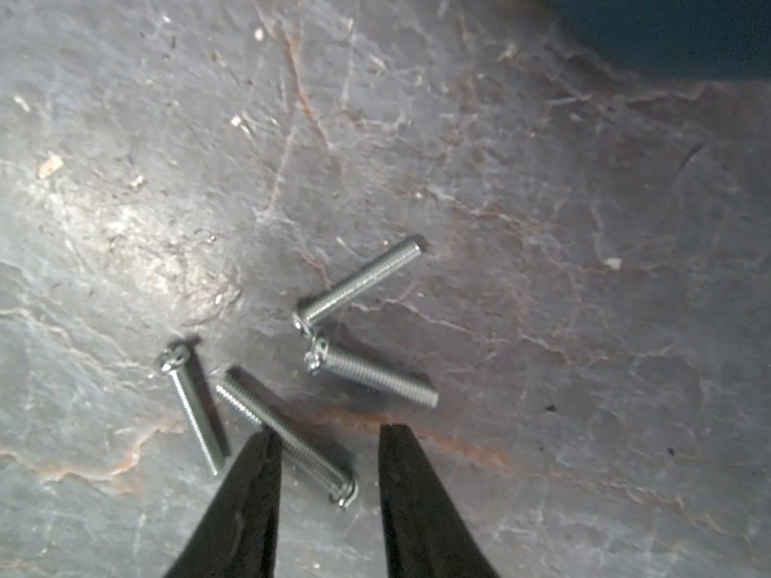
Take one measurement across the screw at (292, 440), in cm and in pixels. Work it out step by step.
Actual span ≈ 4.7 cm
Endpoints: (225, 376), (353, 499)
Span in pixels = √((353 - 225)² + (499 - 376)²) = 178 px
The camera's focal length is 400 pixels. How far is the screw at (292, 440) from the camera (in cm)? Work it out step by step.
Depth = focal length × actual span / span in pixels = 400 × 4.7 / 178 = 10.6 cm
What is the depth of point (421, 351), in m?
0.102
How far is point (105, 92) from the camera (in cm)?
8.7
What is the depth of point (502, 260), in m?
0.098
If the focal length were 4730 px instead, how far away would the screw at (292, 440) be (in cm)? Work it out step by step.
Depth = focal length × actual span / span in pixels = 4730 × 4.7 / 178 = 124.9 cm
